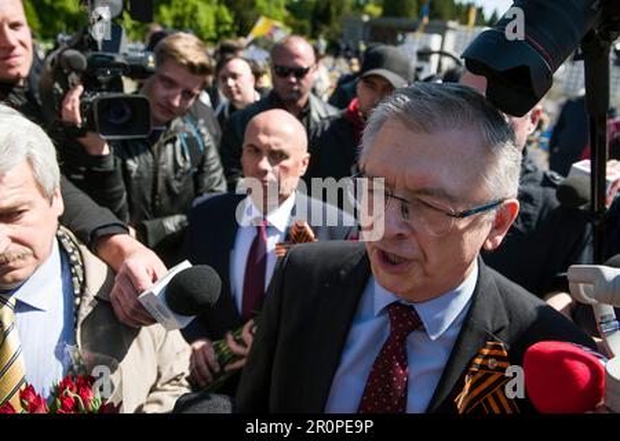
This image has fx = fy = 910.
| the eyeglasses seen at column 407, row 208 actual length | 18.4 cm |
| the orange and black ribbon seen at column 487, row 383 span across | 6.7 cm |
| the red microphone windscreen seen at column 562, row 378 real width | 7.5 cm |
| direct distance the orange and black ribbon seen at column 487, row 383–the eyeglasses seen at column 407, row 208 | 24.0 cm |
